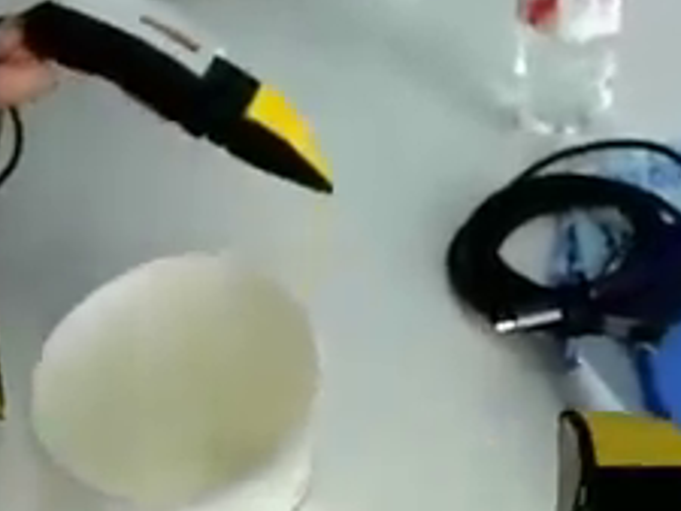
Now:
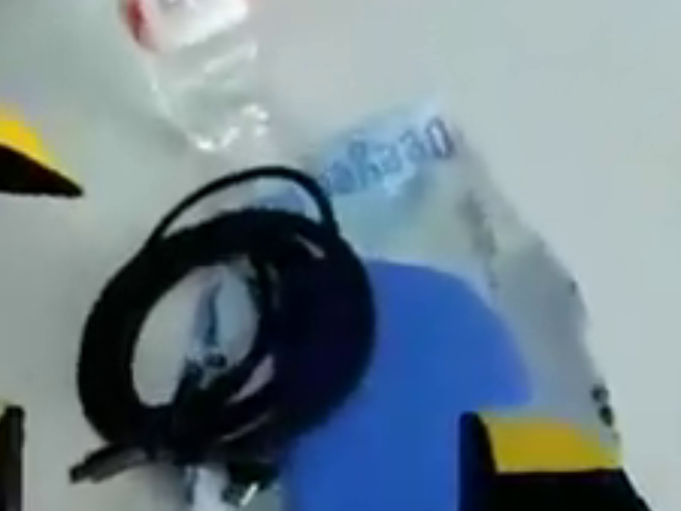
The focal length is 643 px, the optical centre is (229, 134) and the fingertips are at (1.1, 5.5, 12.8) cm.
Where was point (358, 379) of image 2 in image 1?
out of view
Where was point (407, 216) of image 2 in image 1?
out of view
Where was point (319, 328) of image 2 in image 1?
[672, 260]
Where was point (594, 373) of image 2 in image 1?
out of view
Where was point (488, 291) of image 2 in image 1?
out of view
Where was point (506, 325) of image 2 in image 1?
out of view
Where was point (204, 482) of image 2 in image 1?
[582, 349]
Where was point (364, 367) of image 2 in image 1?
out of view
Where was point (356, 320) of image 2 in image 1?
out of view
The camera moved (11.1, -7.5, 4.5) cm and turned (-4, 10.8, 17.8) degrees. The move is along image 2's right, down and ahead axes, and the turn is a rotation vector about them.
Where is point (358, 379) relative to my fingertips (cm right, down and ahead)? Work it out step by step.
In image 1: out of view, so can't triangulate
Depth ≈ 17.8 cm
Right of the camera ≈ 3.8 cm
Down from the camera ≈ 7.3 cm
From the fingertips = (right, down, depth) − fingertips = (3.8, 7.3, 17.8) − (1.1, 5.5, 12.8) = (2.7, 1.8, 5.0) cm
Between the fingers? no
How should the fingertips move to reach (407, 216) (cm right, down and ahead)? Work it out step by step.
In image 1: out of view, so can't triangulate
Depth ≈ 22.3 cm
Right of the camera ≈ 6.4 cm
Down from the camera ≈ 2.9 cm
From the fingertips = (right, down, depth) − fingertips = (6.4, 2.9, 22.3) − (1.1, 5.5, 12.8) = (5.3, -2.6, 9.5) cm
Between the fingers? no
